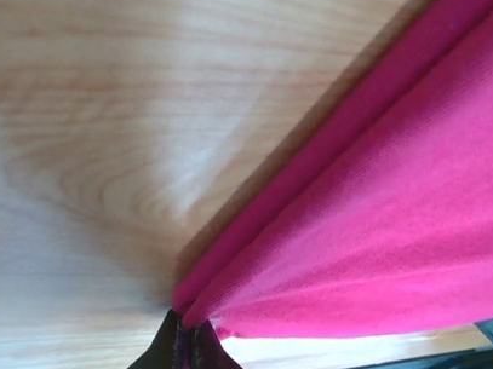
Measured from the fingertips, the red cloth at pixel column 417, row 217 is 7.3 cm away.
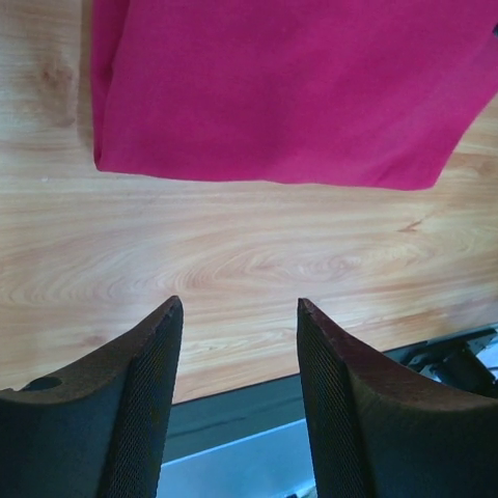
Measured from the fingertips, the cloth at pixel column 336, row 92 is 11.2 cm away.
